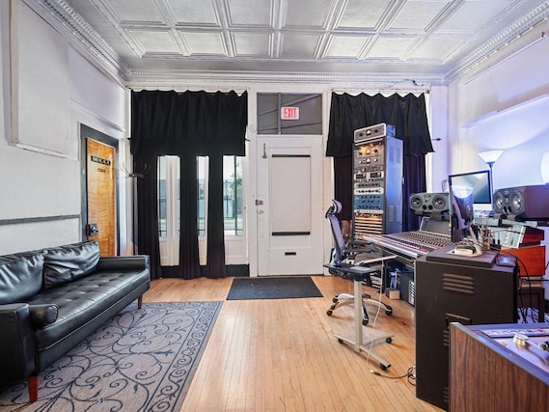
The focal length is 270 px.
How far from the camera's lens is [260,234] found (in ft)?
13.6

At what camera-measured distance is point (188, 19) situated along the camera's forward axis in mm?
2897

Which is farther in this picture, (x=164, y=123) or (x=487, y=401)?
(x=164, y=123)

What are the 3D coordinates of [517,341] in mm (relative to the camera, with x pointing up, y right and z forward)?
(-366, 660, 728)

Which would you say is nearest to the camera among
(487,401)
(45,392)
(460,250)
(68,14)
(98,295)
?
(487,401)

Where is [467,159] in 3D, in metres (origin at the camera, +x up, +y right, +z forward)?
(0.65, 2.71, 3.79)

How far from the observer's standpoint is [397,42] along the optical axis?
328 centimetres

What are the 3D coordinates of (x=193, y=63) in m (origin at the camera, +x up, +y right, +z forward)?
(1.95, -1.10, 3.77)

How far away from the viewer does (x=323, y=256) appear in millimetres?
4163

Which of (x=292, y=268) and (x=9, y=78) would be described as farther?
(x=292, y=268)

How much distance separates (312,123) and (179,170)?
2.12m

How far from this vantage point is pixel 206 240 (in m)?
4.08

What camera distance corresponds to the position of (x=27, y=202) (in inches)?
91.2

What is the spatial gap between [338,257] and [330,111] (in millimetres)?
2546

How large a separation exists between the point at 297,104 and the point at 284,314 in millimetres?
3012

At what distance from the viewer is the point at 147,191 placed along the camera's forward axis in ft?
13.3

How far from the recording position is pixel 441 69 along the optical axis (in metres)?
3.97

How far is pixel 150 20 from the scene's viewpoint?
2922 mm

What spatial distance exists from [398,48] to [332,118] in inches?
45.9

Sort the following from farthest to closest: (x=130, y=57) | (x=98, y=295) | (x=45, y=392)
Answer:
1. (x=130, y=57)
2. (x=98, y=295)
3. (x=45, y=392)

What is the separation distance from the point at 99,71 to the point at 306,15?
2.56m

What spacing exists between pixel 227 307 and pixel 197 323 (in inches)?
18.0
